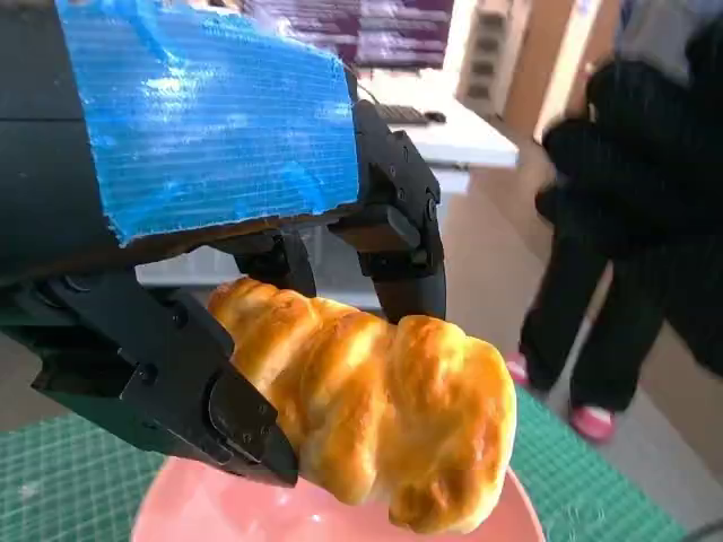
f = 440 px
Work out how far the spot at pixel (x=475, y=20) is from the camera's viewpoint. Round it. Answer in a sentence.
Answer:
Along the camera's viewing axis, the spot at pixel (x=475, y=20) is 3.9 m out.
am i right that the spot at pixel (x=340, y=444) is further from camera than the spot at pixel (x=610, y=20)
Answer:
no
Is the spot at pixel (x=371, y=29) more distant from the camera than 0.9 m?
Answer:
yes
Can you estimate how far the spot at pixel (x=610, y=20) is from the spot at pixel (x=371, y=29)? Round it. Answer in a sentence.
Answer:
The estimated distance from the spot at pixel (x=610, y=20) to the spot at pixel (x=371, y=29) is 2.6 m.
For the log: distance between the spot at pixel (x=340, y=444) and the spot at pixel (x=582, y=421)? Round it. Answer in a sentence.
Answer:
The distance separating the spot at pixel (x=340, y=444) and the spot at pixel (x=582, y=421) is roughly 1.4 m.
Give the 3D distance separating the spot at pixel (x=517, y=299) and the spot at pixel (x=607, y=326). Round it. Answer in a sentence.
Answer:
A straight line from the spot at pixel (x=517, y=299) to the spot at pixel (x=607, y=326) would be 0.7 m long.
